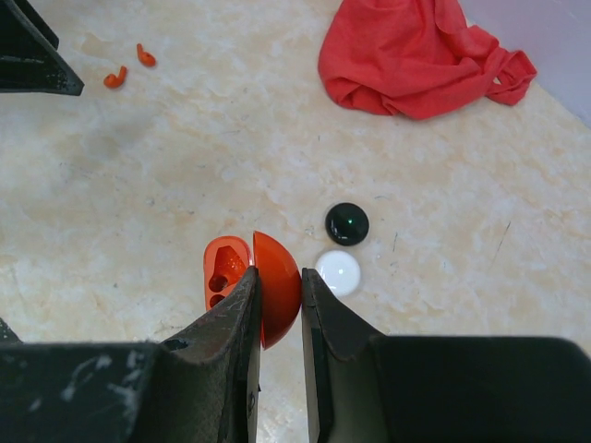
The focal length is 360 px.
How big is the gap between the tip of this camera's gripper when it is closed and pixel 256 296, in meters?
0.041

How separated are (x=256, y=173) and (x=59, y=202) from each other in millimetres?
200

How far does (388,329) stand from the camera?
38.6 cm

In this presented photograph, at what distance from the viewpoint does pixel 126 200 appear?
14.53 inches

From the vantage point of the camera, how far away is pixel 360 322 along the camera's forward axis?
0.293ft

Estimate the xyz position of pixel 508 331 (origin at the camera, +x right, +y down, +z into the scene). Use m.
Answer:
(0.247, 0.124, 0.415)

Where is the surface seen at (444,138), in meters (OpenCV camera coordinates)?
(0.197, -0.113, 0.476)

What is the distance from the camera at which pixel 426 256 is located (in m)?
0.421

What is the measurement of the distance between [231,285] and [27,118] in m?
0.362

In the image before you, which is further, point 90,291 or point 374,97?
point 374,97

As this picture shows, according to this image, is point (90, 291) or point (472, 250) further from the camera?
point (472, 250)

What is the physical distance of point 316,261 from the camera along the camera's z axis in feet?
1.286

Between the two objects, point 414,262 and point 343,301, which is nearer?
point 343,301

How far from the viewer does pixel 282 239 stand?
391mm

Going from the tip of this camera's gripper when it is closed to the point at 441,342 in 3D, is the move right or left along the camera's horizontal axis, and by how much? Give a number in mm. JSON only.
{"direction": "right", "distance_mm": 18}

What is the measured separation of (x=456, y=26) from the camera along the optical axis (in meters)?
0.445

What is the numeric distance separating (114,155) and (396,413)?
16.17 inches

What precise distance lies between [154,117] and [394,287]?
1.074ft

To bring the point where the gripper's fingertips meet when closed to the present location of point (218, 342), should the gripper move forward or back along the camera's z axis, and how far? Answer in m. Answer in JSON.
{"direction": "back", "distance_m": 0.074}

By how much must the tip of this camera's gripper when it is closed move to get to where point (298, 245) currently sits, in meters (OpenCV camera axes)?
(0.007, 0.002, 0.244)

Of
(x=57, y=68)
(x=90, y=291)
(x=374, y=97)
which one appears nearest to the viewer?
(x=57, y=68)

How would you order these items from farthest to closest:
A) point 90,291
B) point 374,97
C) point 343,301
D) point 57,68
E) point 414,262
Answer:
point 374,97, point 414,262, point 343,301, point 90,291, point 57,68

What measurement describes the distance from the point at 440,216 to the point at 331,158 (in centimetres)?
15.0

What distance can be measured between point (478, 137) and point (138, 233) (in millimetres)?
446

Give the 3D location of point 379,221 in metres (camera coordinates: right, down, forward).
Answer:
(0.097, -0.003, 0.421)

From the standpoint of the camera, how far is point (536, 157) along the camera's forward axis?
1.643 ft

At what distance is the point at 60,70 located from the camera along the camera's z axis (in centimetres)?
25.7
